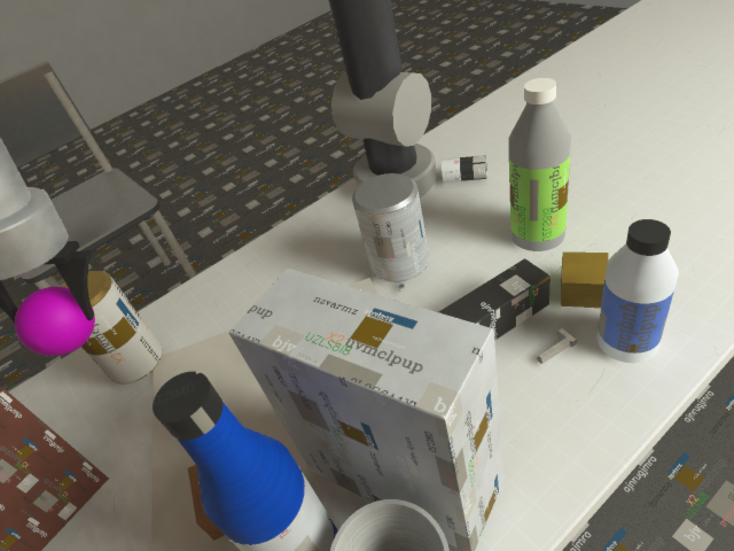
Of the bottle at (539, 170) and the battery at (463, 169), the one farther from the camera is the battery.
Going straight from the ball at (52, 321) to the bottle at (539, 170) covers 0.467 m.
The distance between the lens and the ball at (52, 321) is 0.404 m.
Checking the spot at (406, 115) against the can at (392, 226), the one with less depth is the can at (392, 226).
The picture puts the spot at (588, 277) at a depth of 0.526 m.
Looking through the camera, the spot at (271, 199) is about 2.391 m away.
